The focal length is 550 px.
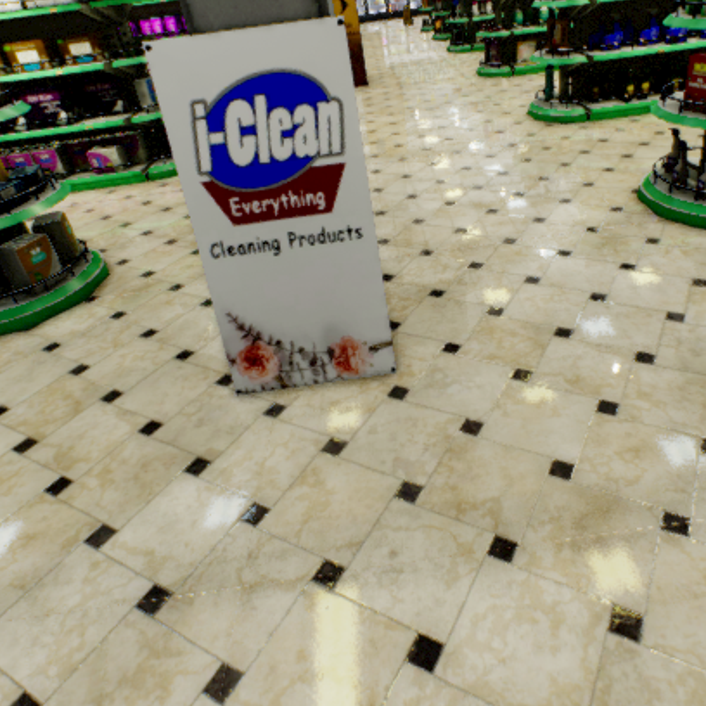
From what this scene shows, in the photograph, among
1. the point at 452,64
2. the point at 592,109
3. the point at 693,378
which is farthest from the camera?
the point at 452,64

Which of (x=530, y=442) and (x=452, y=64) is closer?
(x=530, y=442)

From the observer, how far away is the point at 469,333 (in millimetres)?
3113

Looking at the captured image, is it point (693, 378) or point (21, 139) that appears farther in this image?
point (21, 139)

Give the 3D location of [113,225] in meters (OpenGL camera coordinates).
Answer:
(-2.34, 1.29, -5.65)

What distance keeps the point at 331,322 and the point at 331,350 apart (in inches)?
6.0

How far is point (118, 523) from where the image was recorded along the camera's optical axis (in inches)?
96.9

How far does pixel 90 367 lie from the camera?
11.5ft

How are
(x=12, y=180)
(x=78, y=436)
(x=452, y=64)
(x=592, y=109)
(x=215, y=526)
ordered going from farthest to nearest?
1. (x=452, y=64)
2. (x=592, y=109)
3. (x=12, y=180)
4. (x=78, y=436)
5. (x=215, y=526)

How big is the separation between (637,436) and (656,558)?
1.88ft

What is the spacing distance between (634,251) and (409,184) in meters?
2.48

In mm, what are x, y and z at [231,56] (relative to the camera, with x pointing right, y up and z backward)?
(-514, 1274, -2316)

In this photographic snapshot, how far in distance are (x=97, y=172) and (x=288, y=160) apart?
5315 millimetres

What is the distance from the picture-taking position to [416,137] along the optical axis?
681 centimetres

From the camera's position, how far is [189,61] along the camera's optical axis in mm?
2334

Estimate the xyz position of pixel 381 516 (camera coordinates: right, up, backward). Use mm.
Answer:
(123, -623, -2223)

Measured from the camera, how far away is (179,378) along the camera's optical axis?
325cm

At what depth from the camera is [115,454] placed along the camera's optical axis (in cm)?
282

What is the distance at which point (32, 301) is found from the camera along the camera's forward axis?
4.07 metres

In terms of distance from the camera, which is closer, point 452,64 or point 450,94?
point 450,94

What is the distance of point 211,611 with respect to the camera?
6.73 ft

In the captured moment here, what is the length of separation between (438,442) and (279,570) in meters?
0.83

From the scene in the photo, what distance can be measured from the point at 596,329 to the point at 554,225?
4.74ft
